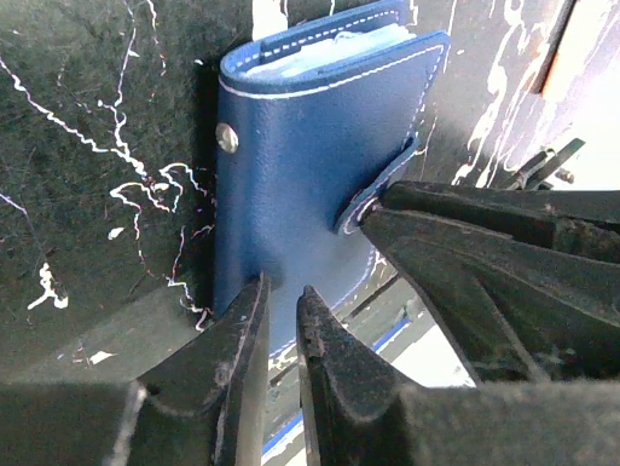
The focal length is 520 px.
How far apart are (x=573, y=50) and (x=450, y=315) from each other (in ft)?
0.66

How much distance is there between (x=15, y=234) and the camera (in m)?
0.10

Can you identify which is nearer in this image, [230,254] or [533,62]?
[230,254]

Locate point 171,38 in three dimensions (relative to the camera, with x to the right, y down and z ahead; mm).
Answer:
(-28, -40, 104)

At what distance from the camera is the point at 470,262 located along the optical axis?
14.6 centimetres

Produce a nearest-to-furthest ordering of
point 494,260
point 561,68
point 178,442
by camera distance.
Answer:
point 178,442, point 494,260, point 561,68

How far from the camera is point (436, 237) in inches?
5.99

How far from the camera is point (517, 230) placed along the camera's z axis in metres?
0.15

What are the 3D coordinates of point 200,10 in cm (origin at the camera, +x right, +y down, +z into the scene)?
(-2.3, -4.6, 10.6)

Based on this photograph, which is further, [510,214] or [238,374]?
[510,214]

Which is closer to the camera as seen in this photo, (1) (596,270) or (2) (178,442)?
(2) (178,442)

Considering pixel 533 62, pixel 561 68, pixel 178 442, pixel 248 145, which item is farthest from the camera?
pixel 561 68

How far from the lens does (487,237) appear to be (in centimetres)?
14.5

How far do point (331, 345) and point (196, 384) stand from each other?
29mm

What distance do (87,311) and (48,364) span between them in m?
0.02

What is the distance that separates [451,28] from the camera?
19.0 cm

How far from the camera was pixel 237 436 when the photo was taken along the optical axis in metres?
0.08

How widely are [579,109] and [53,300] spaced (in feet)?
1.36

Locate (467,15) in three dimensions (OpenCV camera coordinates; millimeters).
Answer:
(58, -80, 192)

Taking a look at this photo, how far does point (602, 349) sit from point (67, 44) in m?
0.14

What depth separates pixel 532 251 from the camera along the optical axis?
5.42 inches

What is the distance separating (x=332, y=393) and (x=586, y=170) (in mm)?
591

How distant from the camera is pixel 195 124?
0.12 meters
